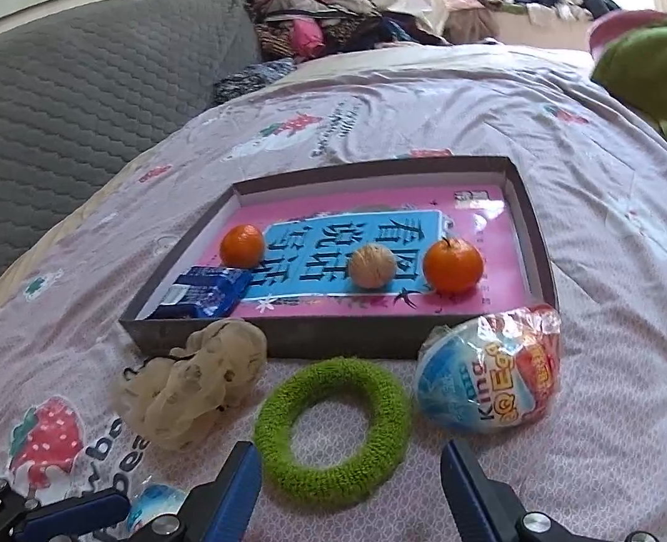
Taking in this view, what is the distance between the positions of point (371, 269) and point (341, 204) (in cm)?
15.0

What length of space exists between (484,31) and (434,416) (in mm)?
2785

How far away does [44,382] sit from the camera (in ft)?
0.908

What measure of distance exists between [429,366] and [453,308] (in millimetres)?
79

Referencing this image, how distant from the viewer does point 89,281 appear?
40.7cm

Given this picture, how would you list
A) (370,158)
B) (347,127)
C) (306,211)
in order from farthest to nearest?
(347,127)
(370,158)
(306,211)

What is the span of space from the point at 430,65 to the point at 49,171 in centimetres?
103.3

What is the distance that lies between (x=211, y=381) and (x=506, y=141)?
0.443m

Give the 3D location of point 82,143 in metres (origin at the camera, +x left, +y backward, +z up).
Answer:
(0.628, -0.789, 0.358)

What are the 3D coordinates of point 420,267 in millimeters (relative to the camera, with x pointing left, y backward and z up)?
(-62, -271, 4)

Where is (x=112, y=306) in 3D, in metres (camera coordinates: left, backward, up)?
(0.224, -0.343, -0.026)

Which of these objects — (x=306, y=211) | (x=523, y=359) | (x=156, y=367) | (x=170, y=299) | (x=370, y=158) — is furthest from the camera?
(x=370, y=158)

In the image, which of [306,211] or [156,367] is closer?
[156,367]

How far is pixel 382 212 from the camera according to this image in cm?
34.8

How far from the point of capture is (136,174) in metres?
0.701

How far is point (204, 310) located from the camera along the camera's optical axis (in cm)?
26.0

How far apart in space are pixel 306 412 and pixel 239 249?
166mm

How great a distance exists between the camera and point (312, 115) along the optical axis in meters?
0.673

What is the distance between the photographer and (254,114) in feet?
2.582

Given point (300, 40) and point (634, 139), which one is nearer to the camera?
point (634, 139)

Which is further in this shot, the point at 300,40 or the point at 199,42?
the point at 300,40

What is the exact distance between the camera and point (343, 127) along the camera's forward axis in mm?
573

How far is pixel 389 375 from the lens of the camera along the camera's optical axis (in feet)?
0.576
